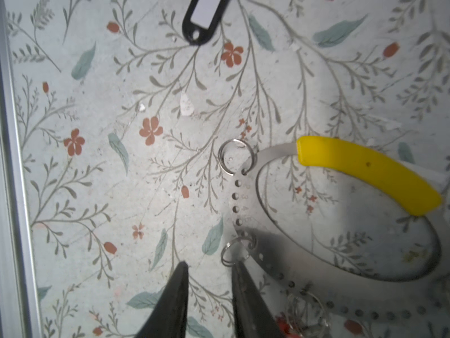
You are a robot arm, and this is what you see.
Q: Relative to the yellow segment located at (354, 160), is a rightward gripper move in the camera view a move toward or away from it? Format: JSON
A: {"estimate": "toward"}
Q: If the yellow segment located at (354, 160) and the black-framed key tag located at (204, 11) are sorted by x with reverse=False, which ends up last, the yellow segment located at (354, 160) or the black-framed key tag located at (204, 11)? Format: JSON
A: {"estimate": "the yellow segment"}
